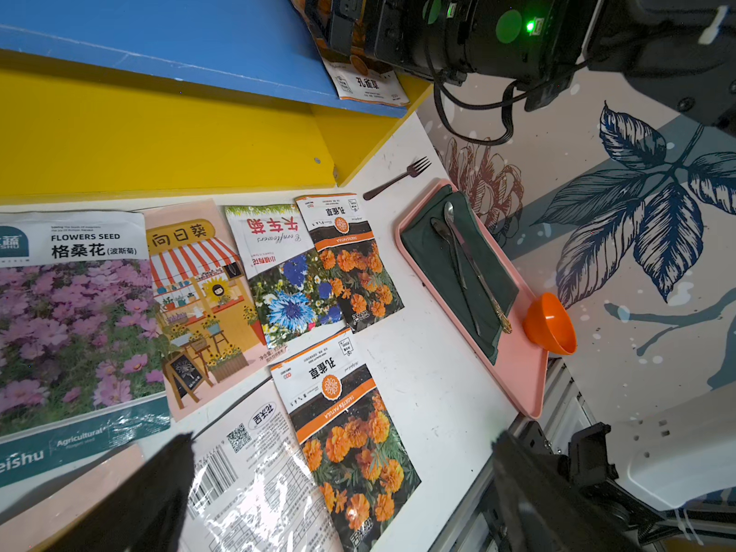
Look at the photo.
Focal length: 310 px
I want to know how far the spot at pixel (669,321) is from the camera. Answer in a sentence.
The spot at pixel (669,321) appears at a camera distance of 58.2 centimeters.
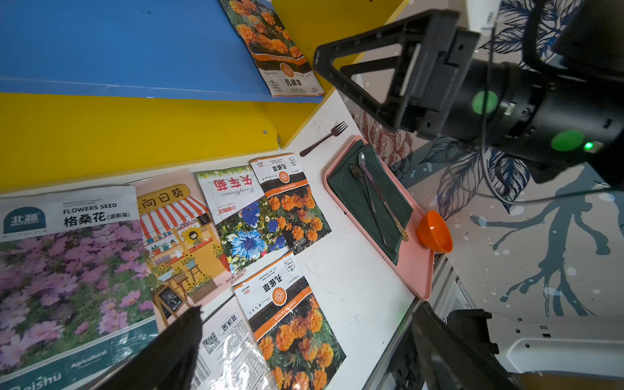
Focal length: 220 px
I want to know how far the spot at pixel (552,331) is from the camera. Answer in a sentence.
The spot at pixel (552,331) appears at a camera distance of 30.4 centimeters.
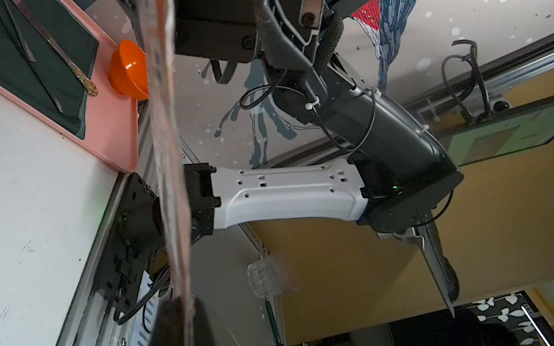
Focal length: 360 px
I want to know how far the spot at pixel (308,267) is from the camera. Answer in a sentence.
The spot at pixel (308,267) appears at a camera distance of 116.6 centimeters.
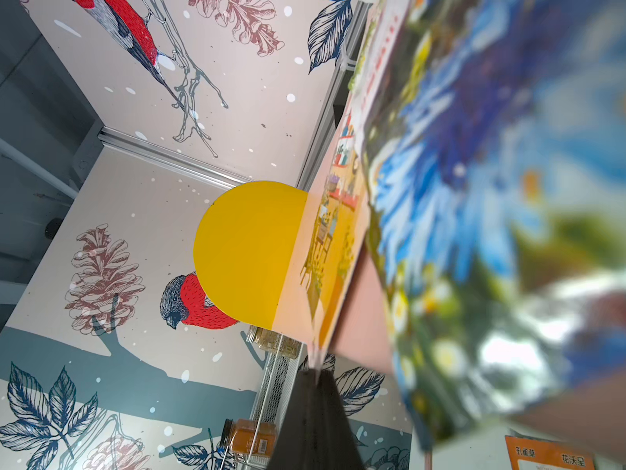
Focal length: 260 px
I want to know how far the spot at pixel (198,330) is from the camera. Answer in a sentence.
The spot at pixel (198,330) appears at a camera distance of 64.7 centimeters.
